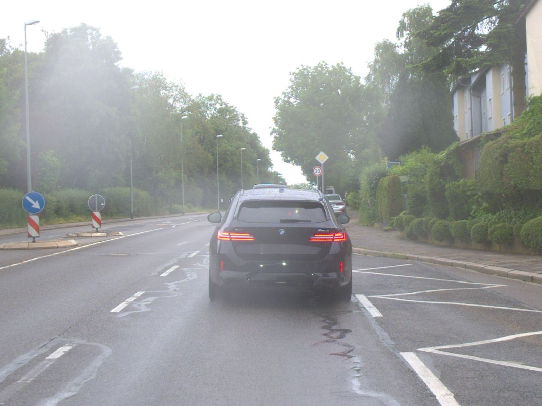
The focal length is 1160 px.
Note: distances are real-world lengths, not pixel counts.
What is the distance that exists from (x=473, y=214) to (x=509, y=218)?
159cm

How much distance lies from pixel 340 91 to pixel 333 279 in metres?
56.8

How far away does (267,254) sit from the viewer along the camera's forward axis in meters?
14.2

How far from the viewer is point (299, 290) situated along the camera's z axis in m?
14.2

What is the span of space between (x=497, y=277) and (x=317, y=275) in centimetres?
638

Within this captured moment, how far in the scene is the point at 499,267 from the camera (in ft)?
69.9

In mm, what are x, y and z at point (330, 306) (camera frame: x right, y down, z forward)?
(723, 1249, 14089)

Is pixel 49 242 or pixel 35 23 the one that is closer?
pixel 49 242

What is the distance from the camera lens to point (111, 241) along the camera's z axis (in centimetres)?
3392

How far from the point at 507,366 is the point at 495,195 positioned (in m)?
16.7

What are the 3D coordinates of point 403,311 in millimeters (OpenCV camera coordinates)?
(1642, 1329, 14324)

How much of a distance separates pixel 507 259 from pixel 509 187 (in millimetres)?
3039

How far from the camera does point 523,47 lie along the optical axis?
135ft

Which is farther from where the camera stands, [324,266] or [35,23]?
[35,23]

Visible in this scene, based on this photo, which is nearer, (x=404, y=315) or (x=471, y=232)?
(x=404, y=315)

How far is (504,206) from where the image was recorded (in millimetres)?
27353

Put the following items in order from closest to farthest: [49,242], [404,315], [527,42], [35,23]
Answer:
[404,315]
[49,242]
[527,42]
[35,23]

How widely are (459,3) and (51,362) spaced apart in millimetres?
35553

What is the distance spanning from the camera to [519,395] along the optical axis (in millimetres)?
8667

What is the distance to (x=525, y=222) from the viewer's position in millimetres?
25683

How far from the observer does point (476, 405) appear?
26.8ft

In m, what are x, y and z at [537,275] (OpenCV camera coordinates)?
(4.44, 1.19, 19.27)

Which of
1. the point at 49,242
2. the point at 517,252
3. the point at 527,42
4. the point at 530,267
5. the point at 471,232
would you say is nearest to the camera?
the point at 530,267
